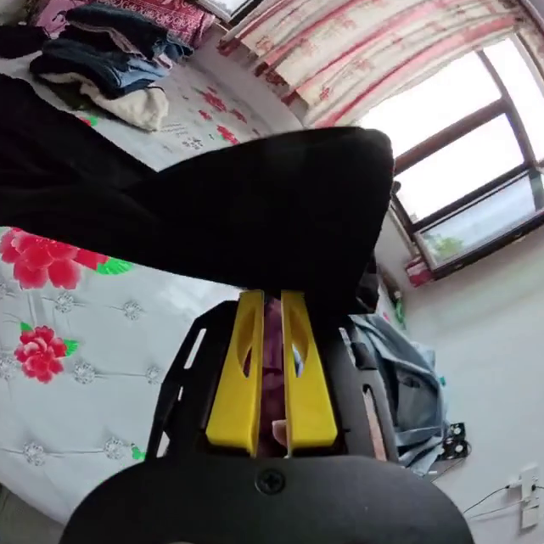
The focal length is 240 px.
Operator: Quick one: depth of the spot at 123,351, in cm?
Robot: 32.6
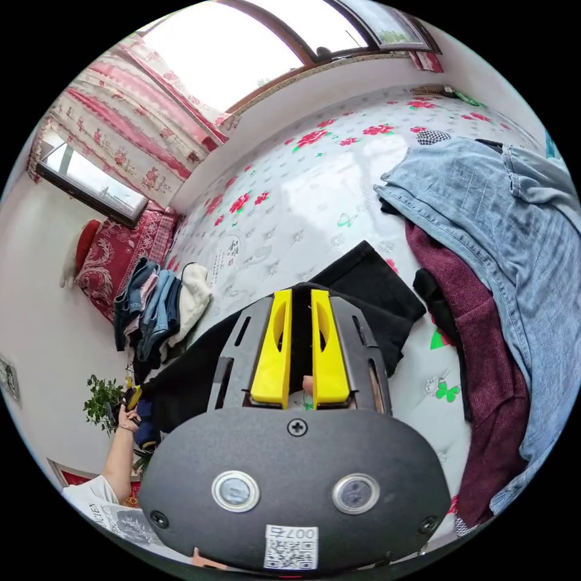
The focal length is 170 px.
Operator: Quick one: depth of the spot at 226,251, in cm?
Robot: 66.2
